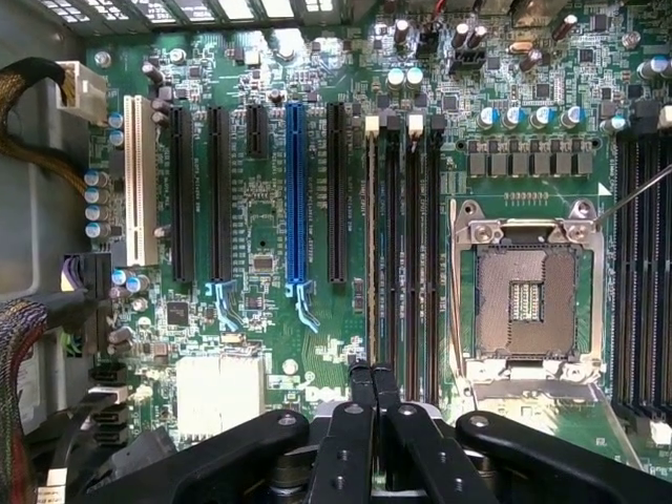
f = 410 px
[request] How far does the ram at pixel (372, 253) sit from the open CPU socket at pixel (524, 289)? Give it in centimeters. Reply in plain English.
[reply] The 3D distance between the open CPU socket at pixel (524, 289) and the ram at pixel (372, 253) comes to 8 cm.
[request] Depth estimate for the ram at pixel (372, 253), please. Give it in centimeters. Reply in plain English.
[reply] The camera sees the ram at pixel (372, 253) at a depth of 21 cm.
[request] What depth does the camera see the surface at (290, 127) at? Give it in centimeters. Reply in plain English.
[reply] The z-distance from the camera to the surface at (290, 127) is 21 cm.
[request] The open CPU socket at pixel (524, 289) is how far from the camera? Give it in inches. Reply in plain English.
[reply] From where the picture was taken, the open CPU socket at pixel (524, 289) is about 8 in away.
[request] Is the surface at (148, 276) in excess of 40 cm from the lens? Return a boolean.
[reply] false
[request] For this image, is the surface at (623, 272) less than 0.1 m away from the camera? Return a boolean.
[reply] false
